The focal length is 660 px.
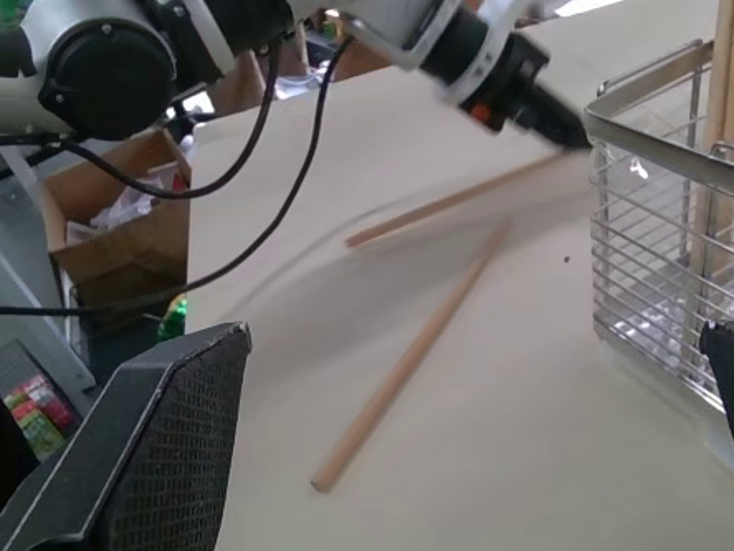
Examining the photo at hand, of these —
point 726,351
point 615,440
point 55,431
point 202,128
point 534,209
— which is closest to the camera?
point 726,351

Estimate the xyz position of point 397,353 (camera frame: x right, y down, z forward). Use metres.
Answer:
(0.018, 0.046, 0.383)

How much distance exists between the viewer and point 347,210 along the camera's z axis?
1.685 ft

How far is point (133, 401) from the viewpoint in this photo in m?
0.070

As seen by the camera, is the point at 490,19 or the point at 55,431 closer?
the point at 490,19

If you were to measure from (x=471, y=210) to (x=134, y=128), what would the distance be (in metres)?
0.239

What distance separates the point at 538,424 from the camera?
32.0 cm

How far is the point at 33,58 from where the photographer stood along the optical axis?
13.18 inches

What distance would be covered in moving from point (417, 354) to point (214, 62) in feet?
0.648

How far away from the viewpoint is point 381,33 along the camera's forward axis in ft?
1.307

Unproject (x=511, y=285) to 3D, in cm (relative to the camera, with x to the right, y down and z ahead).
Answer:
(9.0, 0.6, 40.6)

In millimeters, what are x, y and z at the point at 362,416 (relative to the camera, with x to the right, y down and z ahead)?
(-2, 76, 351)

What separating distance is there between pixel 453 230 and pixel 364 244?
0.065m

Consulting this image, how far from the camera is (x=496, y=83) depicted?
41.6 cm

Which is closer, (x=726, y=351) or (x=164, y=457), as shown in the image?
(x=164, y=457)

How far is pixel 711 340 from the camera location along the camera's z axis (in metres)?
0.100

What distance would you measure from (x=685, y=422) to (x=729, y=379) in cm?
23.4

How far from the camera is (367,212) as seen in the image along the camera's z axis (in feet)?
1.666

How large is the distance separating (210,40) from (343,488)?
0.799 ft

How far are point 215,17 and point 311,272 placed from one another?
17.9 centimetres

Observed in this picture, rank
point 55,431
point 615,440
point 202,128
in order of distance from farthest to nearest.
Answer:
1. point 55,431
2. point 202,128
3. point 615,440

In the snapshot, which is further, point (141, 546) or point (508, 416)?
point (508, 416)

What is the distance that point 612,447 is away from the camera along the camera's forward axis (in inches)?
11.80
